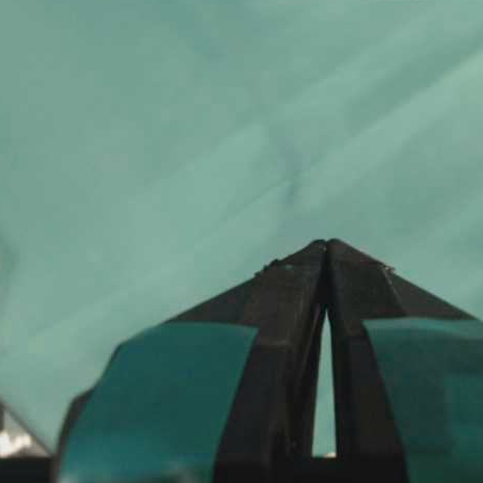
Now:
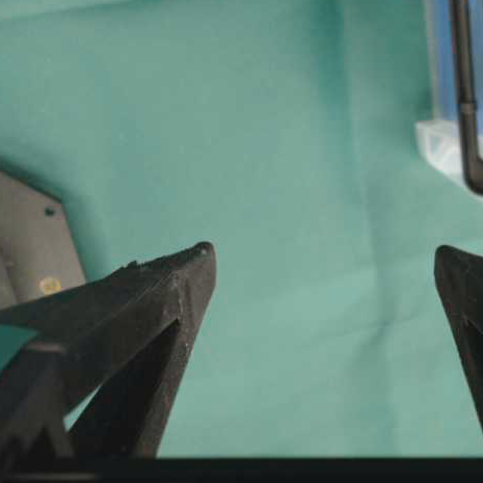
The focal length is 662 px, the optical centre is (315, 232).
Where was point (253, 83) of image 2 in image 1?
out of view
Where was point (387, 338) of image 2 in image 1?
[304, 184]
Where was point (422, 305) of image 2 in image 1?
[327, 140]
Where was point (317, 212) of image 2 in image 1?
[181, 72]
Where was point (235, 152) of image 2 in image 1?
[66, 31]
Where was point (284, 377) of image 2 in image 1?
[213, 257]
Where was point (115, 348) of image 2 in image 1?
on the gripper
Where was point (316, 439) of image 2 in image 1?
hidden
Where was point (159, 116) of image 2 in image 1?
out of view
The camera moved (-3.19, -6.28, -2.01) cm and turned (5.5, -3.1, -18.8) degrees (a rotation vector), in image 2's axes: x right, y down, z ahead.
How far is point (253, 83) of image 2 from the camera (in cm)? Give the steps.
In image 1: out of view, so can't triangulate
Depth by eye ≈ 39.2 cm
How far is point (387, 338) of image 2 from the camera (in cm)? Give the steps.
In image 1: (304, 184)
Lens distortion: small
Corrected for the turn = (304, 184) rotated by (-5.5, 3.1, 18.8) degrees = (345, 251)
Disparity in y = 251 − 338 = -87 px
Pixels from centre = 251 − 232 = 19 px
Depth = (focal length × move down − pixels from centre × move ahead) / disparity = (662 × (-6.28) − 19 × (-2.01)) / (-87) = (-4157.36 − (-38.19)) / (-87) = -4119.17 / (-87) = 47.3 cm
